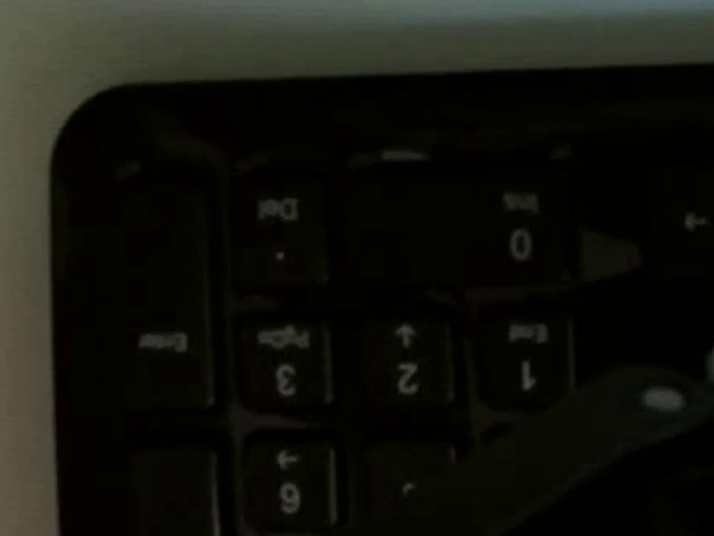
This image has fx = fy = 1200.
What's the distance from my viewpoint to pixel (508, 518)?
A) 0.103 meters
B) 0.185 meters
A)
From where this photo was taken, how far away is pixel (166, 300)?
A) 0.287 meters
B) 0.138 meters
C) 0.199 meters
C)
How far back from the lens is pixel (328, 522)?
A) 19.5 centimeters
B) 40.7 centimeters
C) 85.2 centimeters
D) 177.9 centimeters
A)
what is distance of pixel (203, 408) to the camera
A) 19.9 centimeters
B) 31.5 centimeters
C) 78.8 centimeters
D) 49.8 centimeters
A)
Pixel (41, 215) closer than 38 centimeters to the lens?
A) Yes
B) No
A)
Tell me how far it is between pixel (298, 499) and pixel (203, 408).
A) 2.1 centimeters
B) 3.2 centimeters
A)
